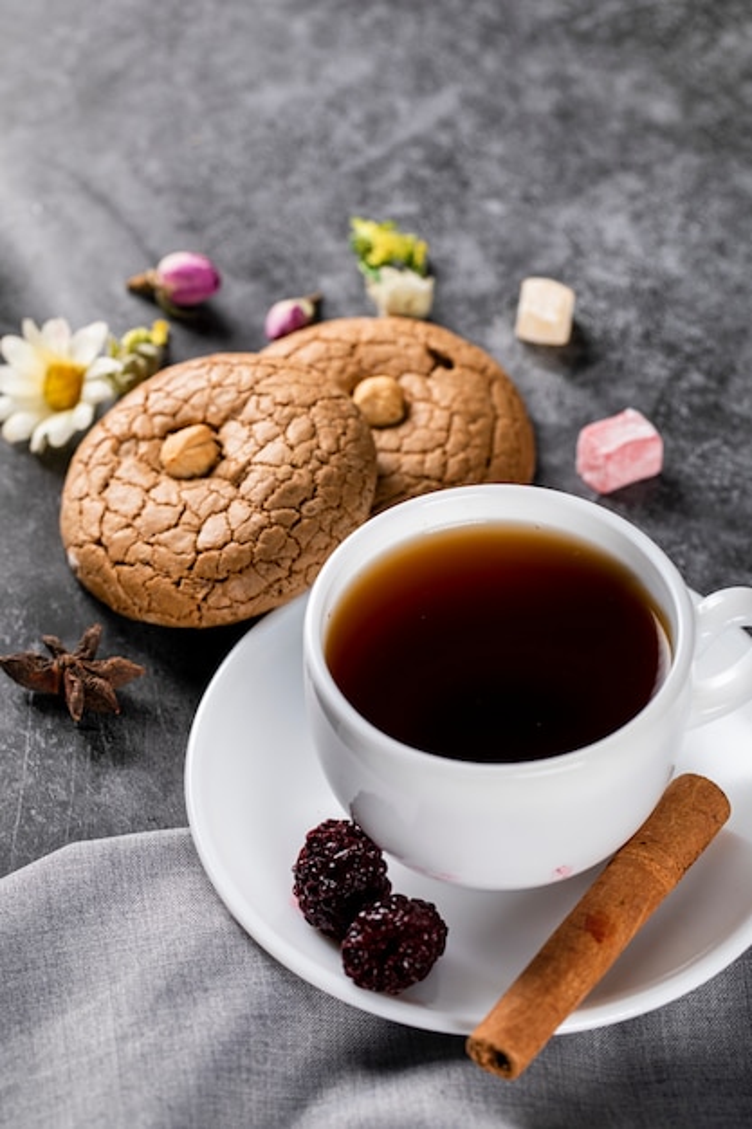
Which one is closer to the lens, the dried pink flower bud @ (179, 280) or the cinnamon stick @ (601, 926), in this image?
cinnamon stick
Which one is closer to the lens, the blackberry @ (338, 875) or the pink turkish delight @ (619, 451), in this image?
blackberry
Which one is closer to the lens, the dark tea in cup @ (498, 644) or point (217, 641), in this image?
dark tea in cup @ (498, 644)
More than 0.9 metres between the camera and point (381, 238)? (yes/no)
no
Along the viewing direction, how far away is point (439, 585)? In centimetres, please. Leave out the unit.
46.1
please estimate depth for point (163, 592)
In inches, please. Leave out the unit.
20.5
